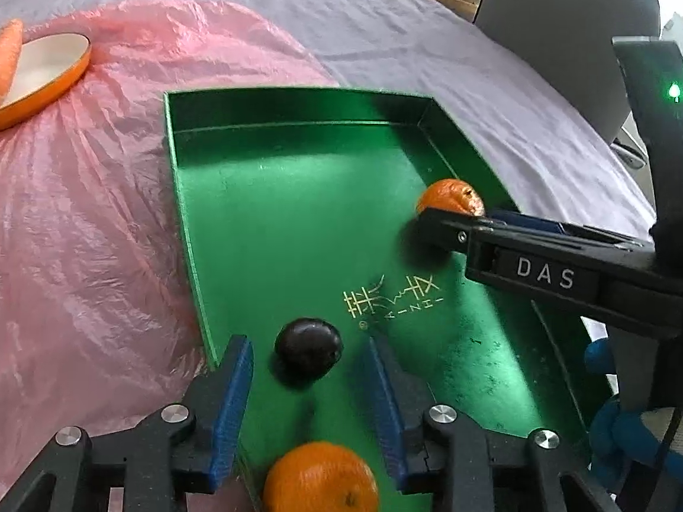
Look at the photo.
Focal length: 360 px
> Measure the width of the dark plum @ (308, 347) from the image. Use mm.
26 mm
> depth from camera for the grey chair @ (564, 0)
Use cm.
41 cm
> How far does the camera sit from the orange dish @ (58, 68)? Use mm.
248 mm
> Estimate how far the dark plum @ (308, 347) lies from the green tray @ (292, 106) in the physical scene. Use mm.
173 mm
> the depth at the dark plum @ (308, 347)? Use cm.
14 cm
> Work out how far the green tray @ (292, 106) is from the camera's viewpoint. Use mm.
243 mm
